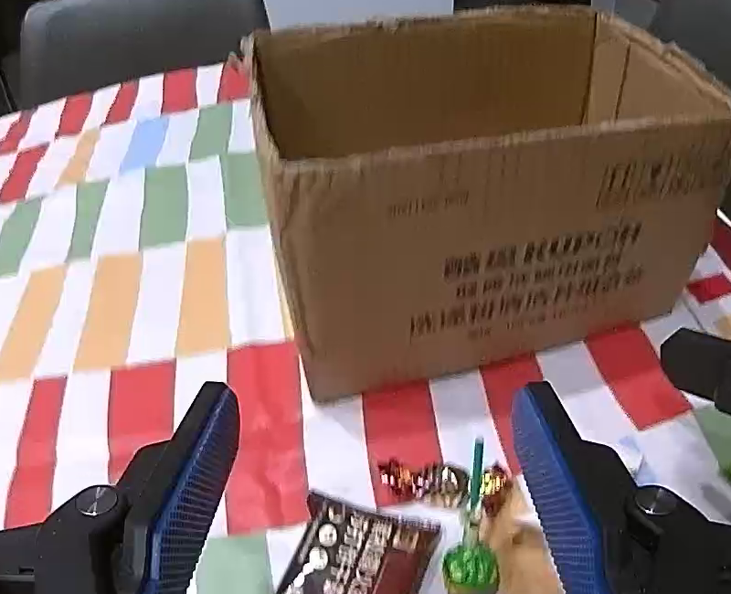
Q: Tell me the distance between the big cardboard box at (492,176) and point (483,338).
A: 4.1 inches
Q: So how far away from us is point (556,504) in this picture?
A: 3.5 inches
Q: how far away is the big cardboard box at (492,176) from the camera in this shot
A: 8.2 inches
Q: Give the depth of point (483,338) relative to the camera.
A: 11.3 inches
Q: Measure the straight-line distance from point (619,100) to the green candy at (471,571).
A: 11.6 inches
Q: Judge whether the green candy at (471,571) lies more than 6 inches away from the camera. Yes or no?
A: Yes
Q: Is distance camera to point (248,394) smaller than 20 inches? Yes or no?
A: Yes
